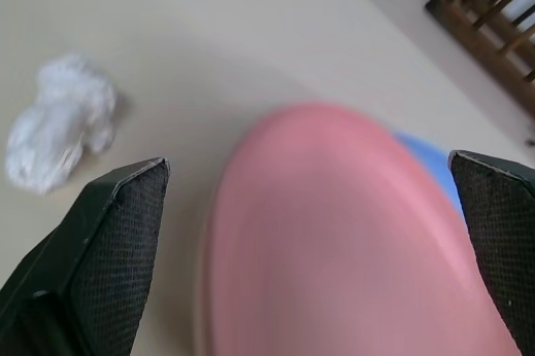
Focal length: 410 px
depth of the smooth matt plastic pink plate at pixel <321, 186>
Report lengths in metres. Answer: 0.211
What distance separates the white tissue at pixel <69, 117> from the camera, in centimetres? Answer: 15.6
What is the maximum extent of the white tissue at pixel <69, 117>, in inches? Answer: 2.1
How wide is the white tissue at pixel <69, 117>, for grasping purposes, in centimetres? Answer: 3.2
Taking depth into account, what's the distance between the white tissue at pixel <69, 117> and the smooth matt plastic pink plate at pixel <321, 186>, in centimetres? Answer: 12.2
